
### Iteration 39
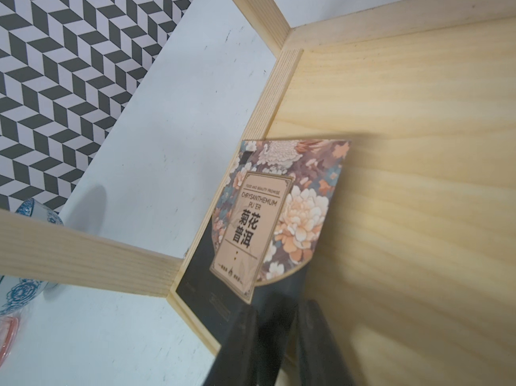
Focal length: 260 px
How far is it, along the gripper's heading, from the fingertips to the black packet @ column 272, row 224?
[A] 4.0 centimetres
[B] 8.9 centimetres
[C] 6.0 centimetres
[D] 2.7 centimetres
[D] 2.7 centimetres
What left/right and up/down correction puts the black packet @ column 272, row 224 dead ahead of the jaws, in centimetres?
Right 0.7 centimetres and up 1.3 centimetres.

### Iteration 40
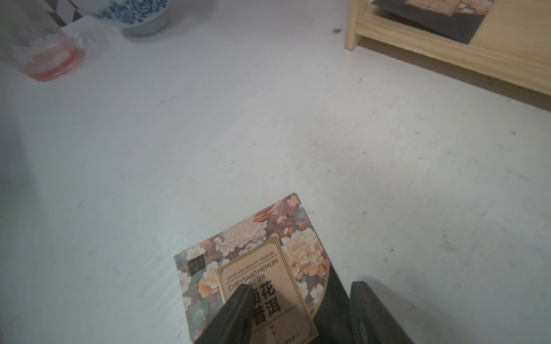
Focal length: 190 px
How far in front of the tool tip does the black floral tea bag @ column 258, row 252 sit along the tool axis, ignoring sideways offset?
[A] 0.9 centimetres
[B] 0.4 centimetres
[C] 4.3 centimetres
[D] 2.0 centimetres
[D] 2.0 centimetres
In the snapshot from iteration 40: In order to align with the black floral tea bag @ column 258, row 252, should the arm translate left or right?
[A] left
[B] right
[A] left
